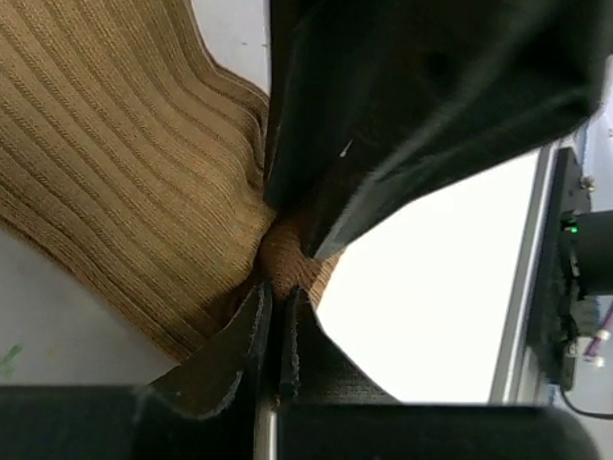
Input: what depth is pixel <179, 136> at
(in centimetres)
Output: 14.1 cm.
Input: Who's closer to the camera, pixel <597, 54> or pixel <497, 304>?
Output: Pixel <597, 54>.
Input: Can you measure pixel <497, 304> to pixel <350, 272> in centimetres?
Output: 14.7 cm.
